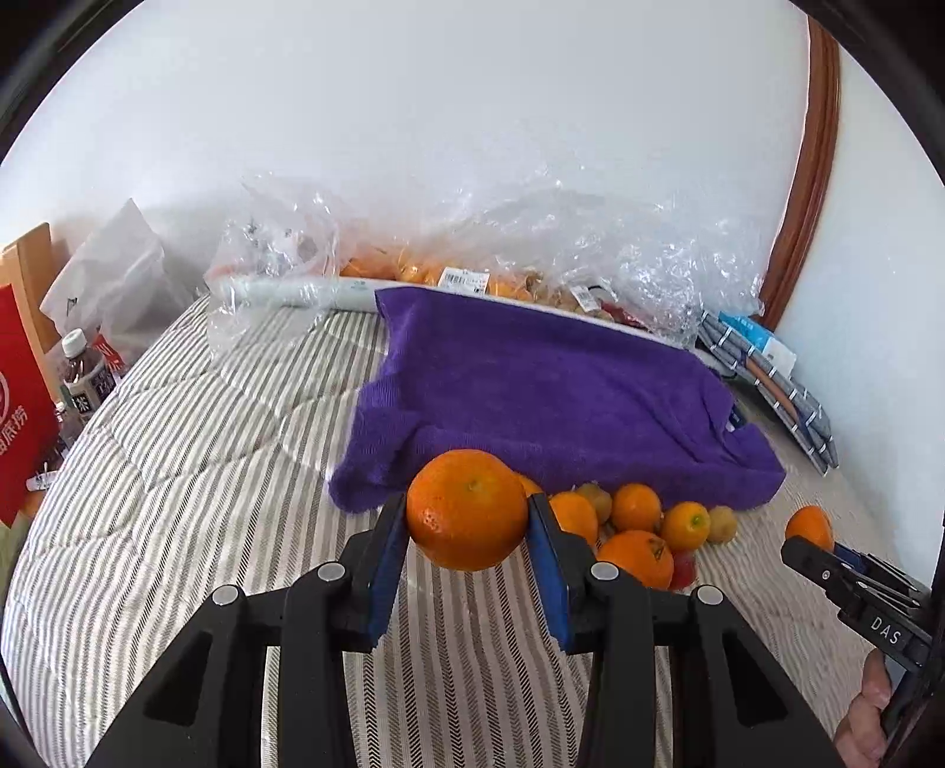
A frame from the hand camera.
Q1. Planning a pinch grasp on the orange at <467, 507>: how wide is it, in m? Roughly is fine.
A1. 0.04 metres

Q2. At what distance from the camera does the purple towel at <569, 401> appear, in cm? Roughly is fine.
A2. 29 centimetres

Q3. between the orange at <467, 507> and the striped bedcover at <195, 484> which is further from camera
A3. the striped bedcover

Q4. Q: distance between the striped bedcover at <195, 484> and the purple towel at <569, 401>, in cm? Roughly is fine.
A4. 28 centimetres

